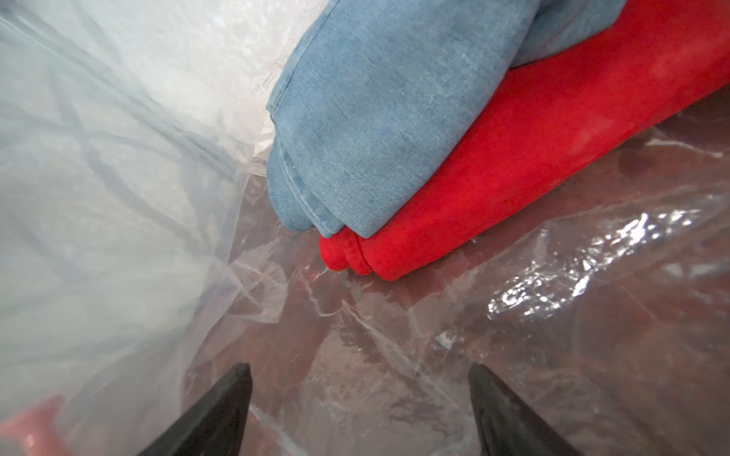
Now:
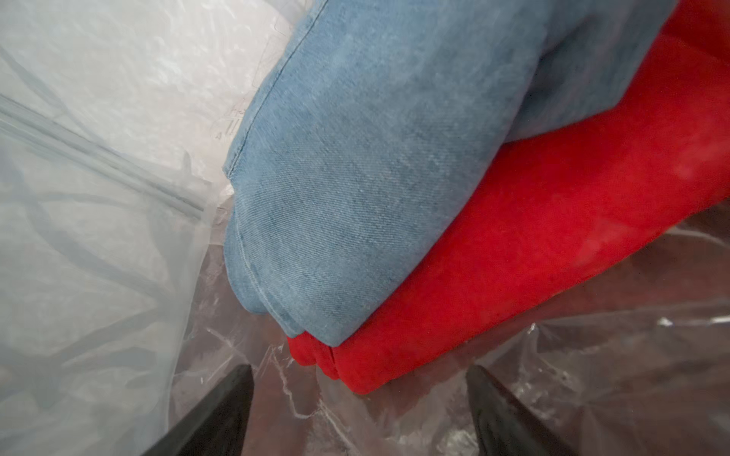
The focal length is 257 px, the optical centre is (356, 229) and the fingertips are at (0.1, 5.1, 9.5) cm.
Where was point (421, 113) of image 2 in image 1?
[459, 19]
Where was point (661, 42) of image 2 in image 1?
out of view
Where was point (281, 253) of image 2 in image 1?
[326, 158]
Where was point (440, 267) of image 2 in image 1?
[459, 165]
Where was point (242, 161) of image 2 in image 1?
[287, 96]
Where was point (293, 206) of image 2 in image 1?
[337, 122]
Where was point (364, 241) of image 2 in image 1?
[401, 136]
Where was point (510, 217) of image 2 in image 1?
[520, 119]
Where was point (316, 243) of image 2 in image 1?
[359, 143]
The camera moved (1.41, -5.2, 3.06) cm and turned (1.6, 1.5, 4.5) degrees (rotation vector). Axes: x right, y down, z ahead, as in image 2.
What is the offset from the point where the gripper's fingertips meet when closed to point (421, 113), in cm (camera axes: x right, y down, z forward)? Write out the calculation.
Same point in image 1: (459, 19)
Lens distortion: small, but non-square pixels can throw off triangulation
Depth ~ 9.4 cm
Right of the camera ~ 2.4 cm
Down from the camera ~ -4.0 cm
From the fingertips = (right, down, depth) - fingertips = (2.4, -4.0, 9.4) - (0.1, 5.1, 9.5) = (2.3, -9.1, -0.1) cm
If I closed now, would that point be between the fingertips? no
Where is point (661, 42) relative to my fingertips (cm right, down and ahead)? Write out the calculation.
Same point in image 1: out of view, so can't triangulate
Depth ~ 8.7 cm
Right of the camera ~ 10.4 cm
Down from the camera ~ -5.9 cm
From the fingertips = (right, down, depth) - fingertips = (10.4, -5.9, 8.7) - (0.1, 5.1, 9.5) = (10.3, -11.0, -0.8) cm
If I closed now, would that point be between the fingertips? no
